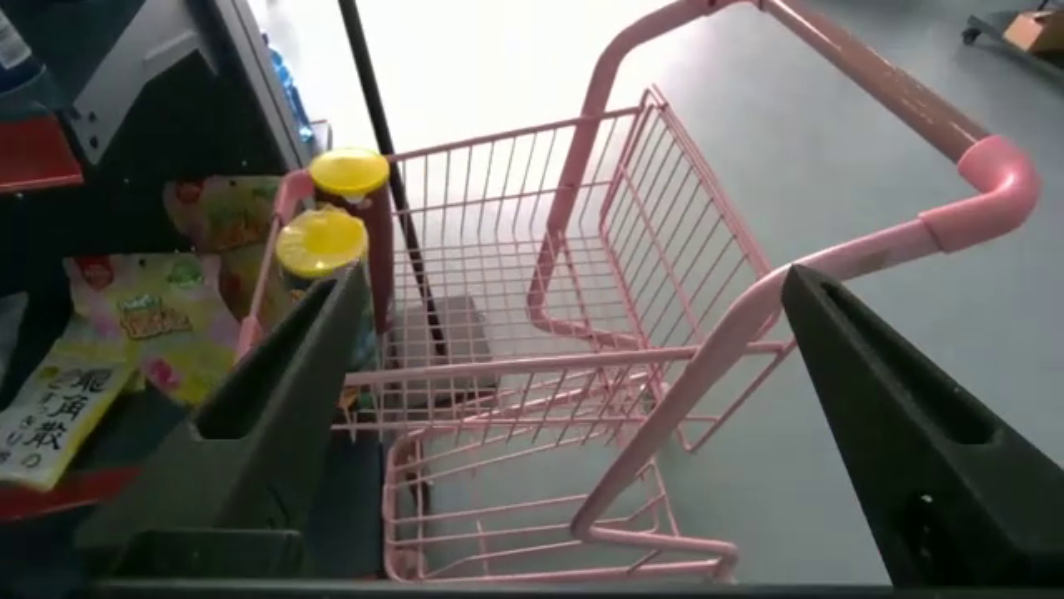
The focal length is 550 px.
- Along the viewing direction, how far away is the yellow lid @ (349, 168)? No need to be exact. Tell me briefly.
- The camera sees the yellow lid @ (349, 168) at a depth of 20 in.
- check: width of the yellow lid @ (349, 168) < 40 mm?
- no
